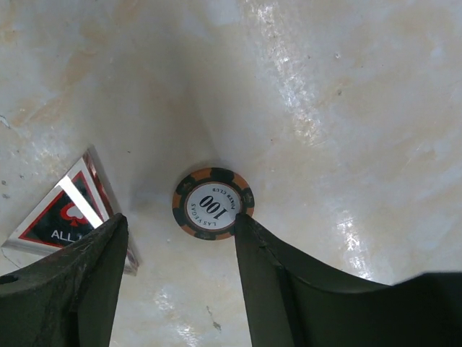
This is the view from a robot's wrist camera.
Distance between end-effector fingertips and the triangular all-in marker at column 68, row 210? roughly 5.7 cm
